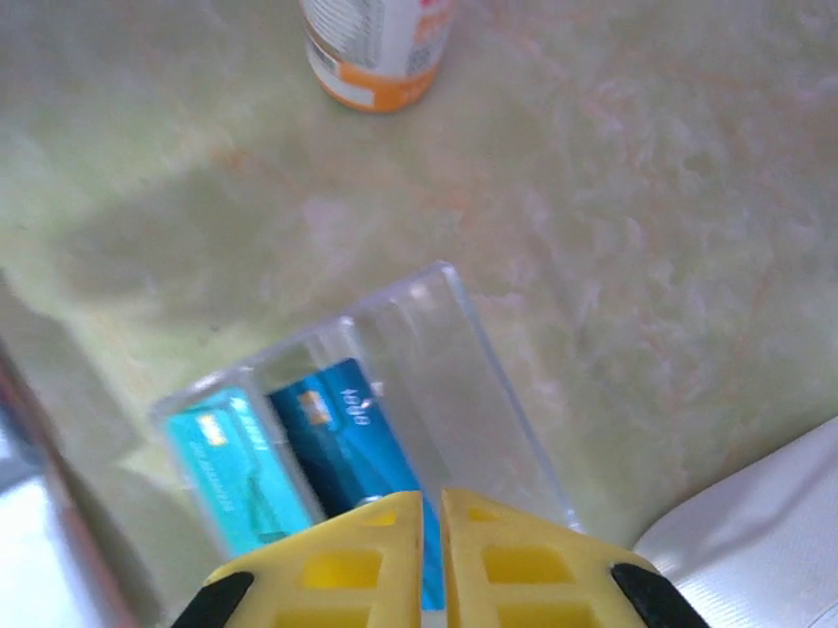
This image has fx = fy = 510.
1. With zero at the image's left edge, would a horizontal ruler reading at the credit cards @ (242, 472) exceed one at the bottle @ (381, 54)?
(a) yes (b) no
b
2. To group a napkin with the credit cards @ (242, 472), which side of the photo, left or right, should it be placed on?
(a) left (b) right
a
